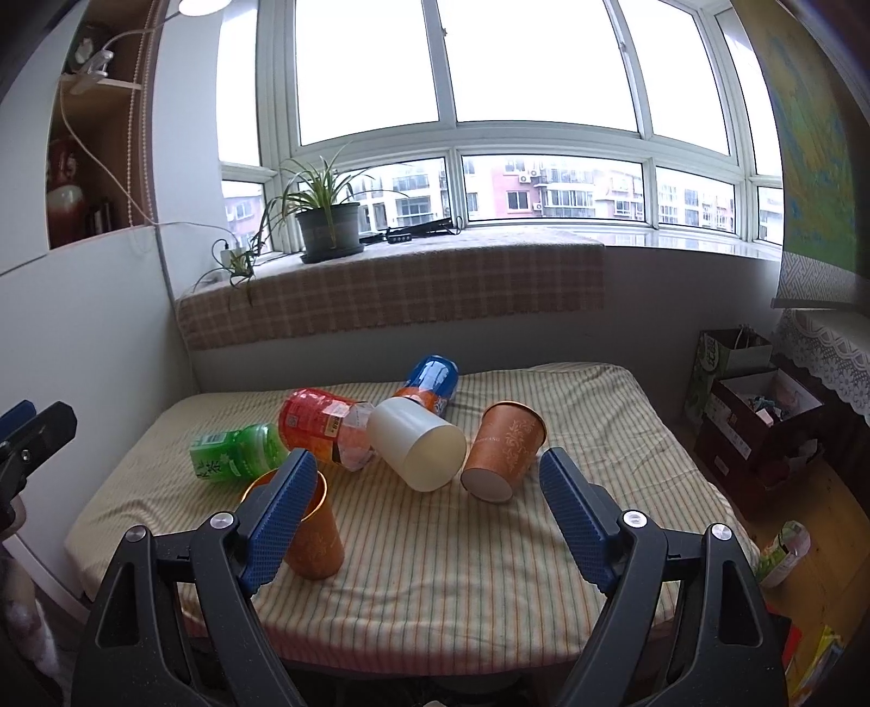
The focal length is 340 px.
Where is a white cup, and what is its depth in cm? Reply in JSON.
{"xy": [421, 445], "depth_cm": 29.2}
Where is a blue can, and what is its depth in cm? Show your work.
Location: (433, 379)
Opposite edges: (411, 373), (454, 392)
Size in the image = √((454 - 411)² + (392 - 373)²) = 47 px
Actual size ≈ 6.0 cm
Distance from the camera = focal length · actual size / size in the image = 340 · 6.0 / 47 = 43.4 cm
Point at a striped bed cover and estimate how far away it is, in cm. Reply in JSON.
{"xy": [448, 583], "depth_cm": 21.9}
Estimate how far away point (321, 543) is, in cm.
21.6
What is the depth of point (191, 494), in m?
0.319
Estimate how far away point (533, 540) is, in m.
0.246
